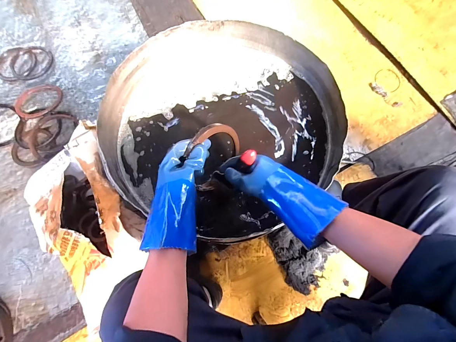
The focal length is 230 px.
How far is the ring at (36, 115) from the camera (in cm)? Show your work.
Opposite edges: (15, 111), (62, 92)
Physical span ≈ 19.9 cm
Span in pixels = √((62 - 15)² + (111 - 92)²) = 51 px
Distance from the camera = focal length · physical span / span in pixels = 230 · 19.9 / 51 = 89.7 cm
